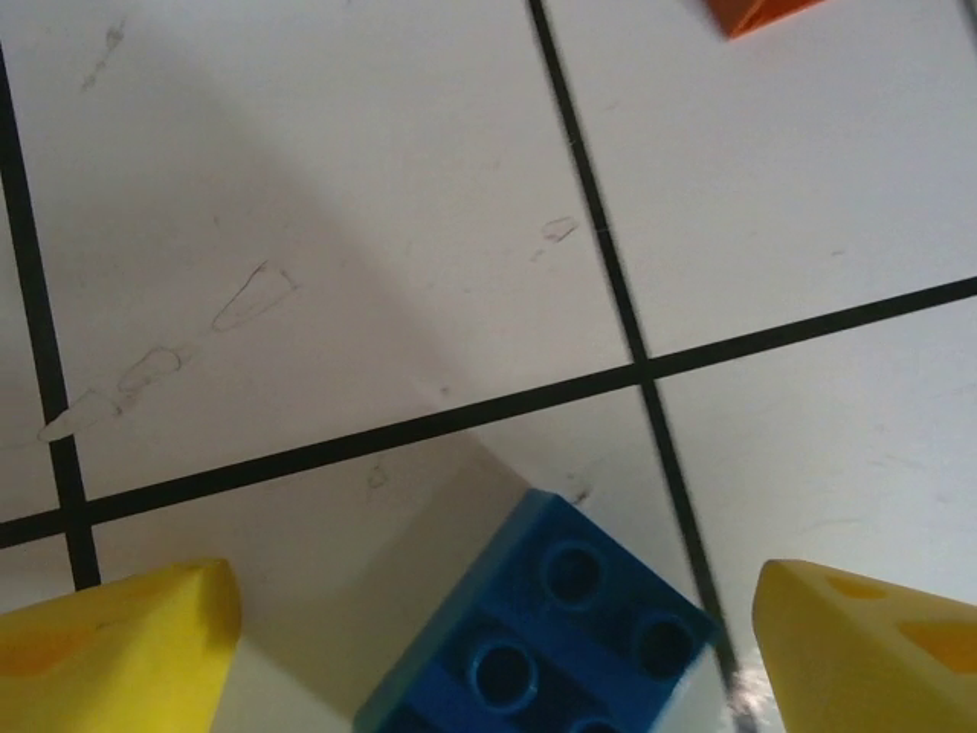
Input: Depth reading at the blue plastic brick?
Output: around 0.084m
